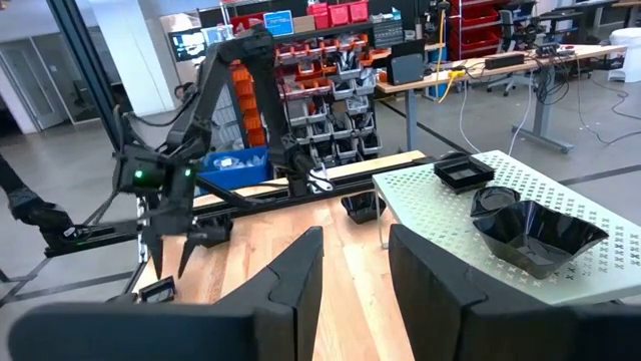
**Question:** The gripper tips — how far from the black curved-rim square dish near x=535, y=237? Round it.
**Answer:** 33 centimeters

